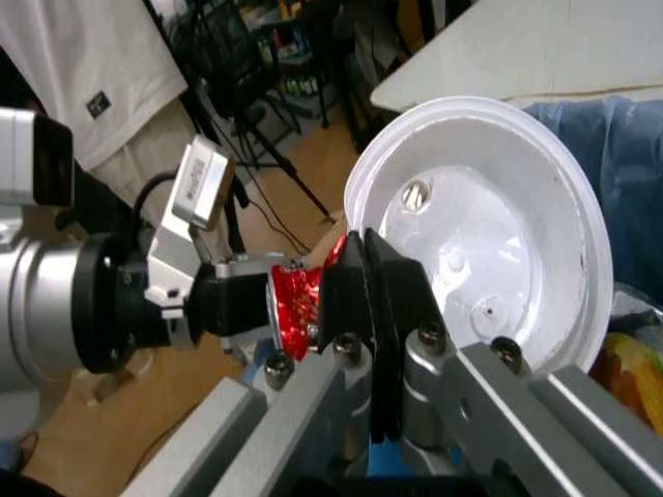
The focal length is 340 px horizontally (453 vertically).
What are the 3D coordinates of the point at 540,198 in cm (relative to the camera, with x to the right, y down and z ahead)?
(10.0, -1.8, 15.4)

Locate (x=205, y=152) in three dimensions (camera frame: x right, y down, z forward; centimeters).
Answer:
(-9.2, -5.5, 25.4)

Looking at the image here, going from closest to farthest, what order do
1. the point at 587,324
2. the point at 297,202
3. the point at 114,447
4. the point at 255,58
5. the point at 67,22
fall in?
the point at 587,324 → the point at 67,22 → the point at 114,447 → the point at 297,202 → the point at 255,58

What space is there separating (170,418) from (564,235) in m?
1.73

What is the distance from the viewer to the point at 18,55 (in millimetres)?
683

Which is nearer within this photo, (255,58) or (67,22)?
(67,22)

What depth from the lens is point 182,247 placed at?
25.5cm

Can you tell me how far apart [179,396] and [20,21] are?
128.3 centimetres

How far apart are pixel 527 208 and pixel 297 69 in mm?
2750

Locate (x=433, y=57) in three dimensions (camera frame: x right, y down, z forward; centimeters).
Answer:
(14.9, -20.0, 46.4)

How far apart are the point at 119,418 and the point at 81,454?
0.22 meters

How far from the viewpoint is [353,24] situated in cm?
179.9

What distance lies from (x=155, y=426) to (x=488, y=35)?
67.81 inches

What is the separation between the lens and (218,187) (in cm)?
25.5

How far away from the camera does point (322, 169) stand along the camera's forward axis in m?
2.19

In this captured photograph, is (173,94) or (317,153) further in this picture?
(317,153)

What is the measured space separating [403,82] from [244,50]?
106.03 inches

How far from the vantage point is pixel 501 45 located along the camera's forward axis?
39.8 centimetres

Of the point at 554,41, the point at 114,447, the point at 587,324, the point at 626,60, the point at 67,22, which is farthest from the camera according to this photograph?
the point at 114,447

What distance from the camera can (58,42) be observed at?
0.69m

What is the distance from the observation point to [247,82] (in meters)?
2.76

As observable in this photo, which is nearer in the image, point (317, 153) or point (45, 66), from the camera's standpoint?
point (45, 66)

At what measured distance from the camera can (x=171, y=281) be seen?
10.00 inches
